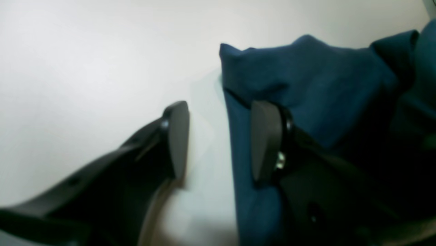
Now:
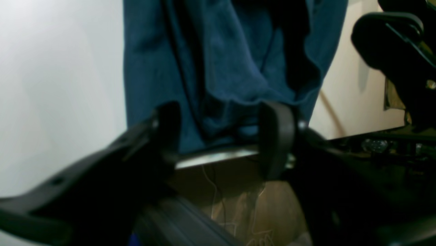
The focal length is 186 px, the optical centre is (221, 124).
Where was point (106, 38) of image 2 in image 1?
out of view
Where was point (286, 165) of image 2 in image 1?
on the gripper
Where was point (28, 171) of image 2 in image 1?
out of view
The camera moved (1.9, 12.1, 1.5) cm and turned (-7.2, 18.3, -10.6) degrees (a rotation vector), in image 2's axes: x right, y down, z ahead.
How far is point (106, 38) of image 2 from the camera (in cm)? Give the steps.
Same point in image 1: out of view, so can't triangulate
Estimated depth ≈ 10.2 cm
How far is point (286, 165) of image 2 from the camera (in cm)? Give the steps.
Same point in image 1: it moves with the camera, so can't triangulate
Estimated depth ≈ 8.4 cm
